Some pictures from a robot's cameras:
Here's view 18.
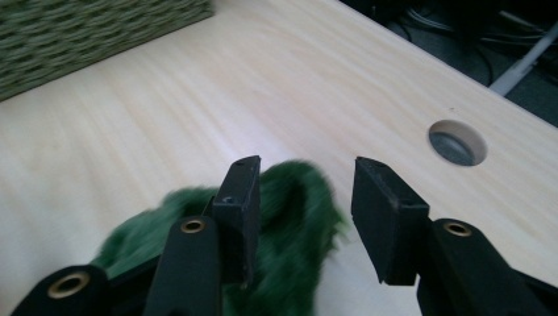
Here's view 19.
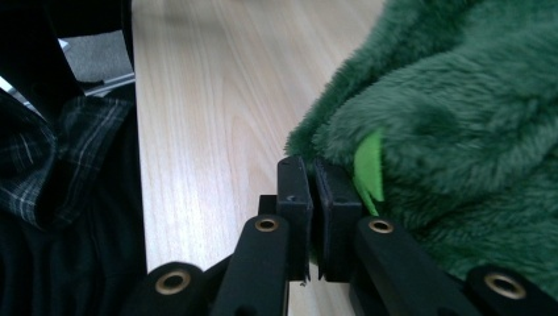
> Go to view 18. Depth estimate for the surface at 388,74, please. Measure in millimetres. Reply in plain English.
It's roughly 291 millimeters from the lens.
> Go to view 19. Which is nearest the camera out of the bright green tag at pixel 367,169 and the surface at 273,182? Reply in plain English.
The bright green tag at pixel 367,169 is nearer the lens.
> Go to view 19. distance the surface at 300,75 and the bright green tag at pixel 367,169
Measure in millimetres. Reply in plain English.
Around 141 millimeters, point to point.
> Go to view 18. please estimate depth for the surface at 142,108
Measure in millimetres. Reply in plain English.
I'd say 258 millimeters.
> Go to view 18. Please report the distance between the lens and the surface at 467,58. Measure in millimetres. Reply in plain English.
It's about 1355 millimeters away.
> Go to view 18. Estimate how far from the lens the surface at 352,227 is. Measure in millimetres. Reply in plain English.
Depth: 205 millimeters.
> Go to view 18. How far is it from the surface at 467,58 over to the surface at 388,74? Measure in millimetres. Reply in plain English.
Best guess: 1381 millimeters.
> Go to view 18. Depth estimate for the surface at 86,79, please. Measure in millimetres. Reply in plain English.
Depth: 276 millimeters.
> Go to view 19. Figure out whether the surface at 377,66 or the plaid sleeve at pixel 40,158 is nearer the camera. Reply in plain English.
That would be the surface at 377,66.
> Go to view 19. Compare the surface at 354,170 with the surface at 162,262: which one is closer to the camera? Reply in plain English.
The surface at 354,170, I think.
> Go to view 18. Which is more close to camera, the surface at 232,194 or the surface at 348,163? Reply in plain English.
It looks like the surface at 232,194 is nearer.
